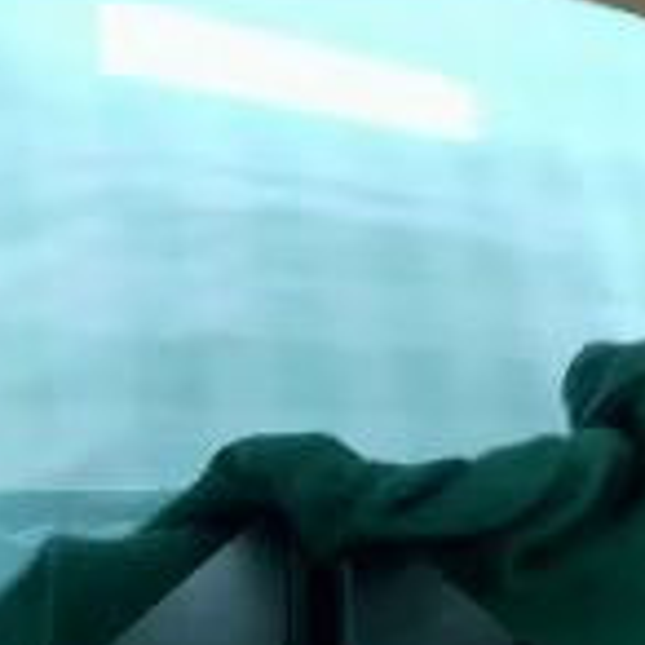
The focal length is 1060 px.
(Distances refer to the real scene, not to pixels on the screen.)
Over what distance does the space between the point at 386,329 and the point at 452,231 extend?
99 mm

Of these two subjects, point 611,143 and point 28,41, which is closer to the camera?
point 28,41

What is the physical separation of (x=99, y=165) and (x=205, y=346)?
4.41 inches

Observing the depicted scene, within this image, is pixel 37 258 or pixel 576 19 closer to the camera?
pixel 37 258

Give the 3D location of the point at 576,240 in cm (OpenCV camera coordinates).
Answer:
(17.5, -5.6, 73.4)

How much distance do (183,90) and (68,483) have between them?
0.814 ft

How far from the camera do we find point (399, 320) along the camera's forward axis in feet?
2.04

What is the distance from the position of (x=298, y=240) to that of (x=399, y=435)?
0.12 m

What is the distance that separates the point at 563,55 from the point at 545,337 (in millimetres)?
251

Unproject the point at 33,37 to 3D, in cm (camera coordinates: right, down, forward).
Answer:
(-15.5, -15.3, 57.9)

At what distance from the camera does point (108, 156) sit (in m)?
0.57

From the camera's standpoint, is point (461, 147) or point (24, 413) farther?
point (461, 147)

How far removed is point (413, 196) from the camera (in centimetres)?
67.2

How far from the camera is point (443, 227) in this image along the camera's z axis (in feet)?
2.21

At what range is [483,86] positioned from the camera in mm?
749

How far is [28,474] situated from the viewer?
18.46 inches

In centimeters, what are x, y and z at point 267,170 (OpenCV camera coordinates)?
(-3.2, -8.8, 62.1)

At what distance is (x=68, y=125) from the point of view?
56.4cm

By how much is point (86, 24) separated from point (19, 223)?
140mm

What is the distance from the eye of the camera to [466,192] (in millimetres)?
698

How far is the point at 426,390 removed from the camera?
61.0cm
